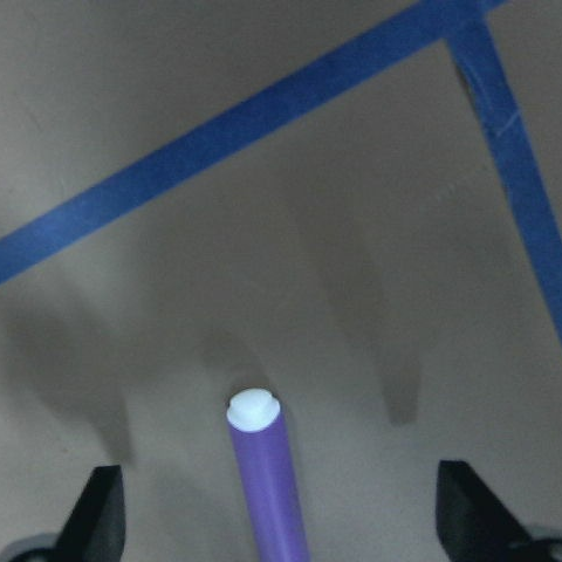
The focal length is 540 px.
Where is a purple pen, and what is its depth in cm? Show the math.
Pixel: (253, 415)
Opposite edges: (243, 482), (293, 472)
Size in pixels = √((293 - 243)² + (482 - 472)²) = 51 px
Real size ≈ 1.5 cm
Depth = focal length · real size / size in pixels = 540 · 1.5 / 51 = 15.9 cm
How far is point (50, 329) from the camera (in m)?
0.148
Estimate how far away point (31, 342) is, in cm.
14.9
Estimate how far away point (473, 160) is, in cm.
13.9
